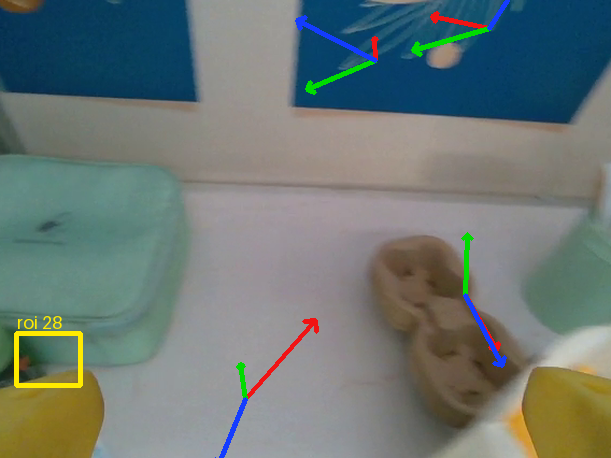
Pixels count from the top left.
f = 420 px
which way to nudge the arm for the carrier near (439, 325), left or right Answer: Right.
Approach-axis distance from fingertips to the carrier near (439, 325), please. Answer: 28.4 centimetres.
